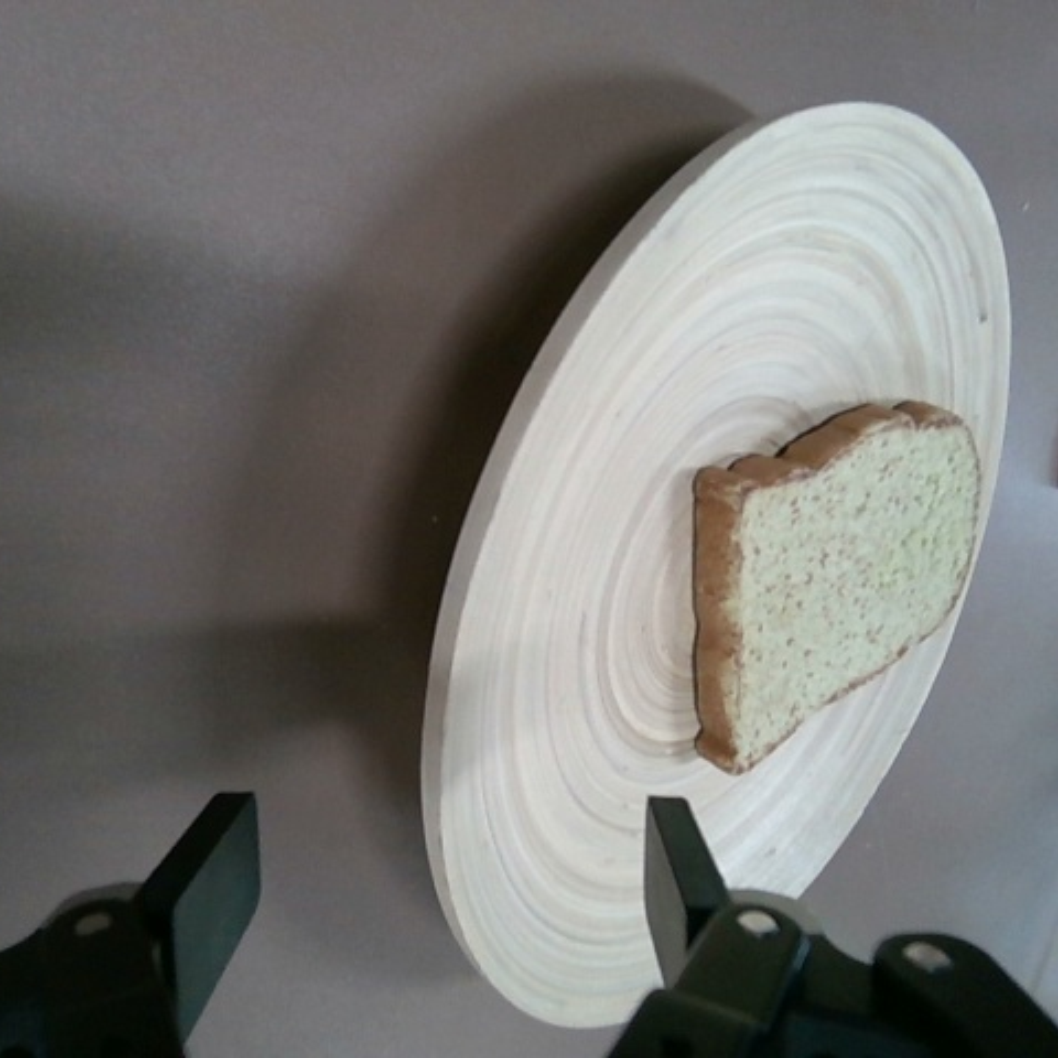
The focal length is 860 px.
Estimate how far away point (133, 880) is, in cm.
19.5
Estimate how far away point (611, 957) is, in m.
0.287
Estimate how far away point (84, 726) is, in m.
0.178
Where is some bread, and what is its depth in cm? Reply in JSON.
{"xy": [836, 545], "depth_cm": 30.9}
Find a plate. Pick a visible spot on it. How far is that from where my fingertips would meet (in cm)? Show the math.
Where the fingertips would meet: at (449, 861), depth ≈ 16.4 cm
Plate: at (812, 274), depth ≈ 26.8 cm
Ahead = object depth - fingertip depth = 26.8 - 16.4 = 10.4 cm
Right of the fingertips ≈ 10.8 cm
Down from the fingertips ≈ -14.6 cm
Straight-line distance = sqrt(ahead^2 + right^2 + down^2) = sqrt(10.4^2 + 10.8^2 + (-14.6)^2) = 20.9 cm
